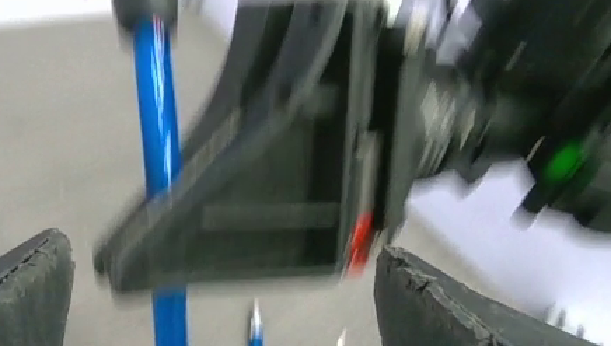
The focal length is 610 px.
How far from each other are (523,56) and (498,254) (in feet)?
2.087

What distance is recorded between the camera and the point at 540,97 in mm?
279

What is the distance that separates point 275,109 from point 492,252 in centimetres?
70.7

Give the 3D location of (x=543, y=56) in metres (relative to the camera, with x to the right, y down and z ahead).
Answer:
(0.093, -0.046, 0.250)

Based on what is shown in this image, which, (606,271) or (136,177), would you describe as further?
(606,271)

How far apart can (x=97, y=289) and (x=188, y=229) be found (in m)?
0.370

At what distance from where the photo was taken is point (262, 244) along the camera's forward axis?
210mm

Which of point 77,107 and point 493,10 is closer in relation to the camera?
point 493,10

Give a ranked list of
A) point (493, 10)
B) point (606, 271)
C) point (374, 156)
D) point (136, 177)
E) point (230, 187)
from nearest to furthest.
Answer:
point (230, 187)
point (374, 156)
point (493, 10)
point (136, 177)
point (606, 271)

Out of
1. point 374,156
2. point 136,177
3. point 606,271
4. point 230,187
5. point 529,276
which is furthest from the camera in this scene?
point 529,276

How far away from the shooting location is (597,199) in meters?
0.275

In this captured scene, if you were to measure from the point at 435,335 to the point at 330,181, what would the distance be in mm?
107

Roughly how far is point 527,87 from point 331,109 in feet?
0.352

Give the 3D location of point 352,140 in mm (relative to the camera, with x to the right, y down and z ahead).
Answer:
(15, -11, 208)

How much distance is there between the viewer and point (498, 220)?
0.831 m

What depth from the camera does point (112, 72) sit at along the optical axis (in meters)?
0.761

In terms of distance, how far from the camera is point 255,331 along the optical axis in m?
0.576

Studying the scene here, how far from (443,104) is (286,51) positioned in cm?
7.2

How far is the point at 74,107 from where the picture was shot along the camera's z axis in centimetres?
68.0

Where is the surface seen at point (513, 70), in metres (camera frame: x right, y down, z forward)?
(0.084, -0.042, 0.258)

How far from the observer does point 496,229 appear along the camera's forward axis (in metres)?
0.835

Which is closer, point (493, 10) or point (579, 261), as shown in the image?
point (493, 10)

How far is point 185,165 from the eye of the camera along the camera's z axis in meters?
0.206
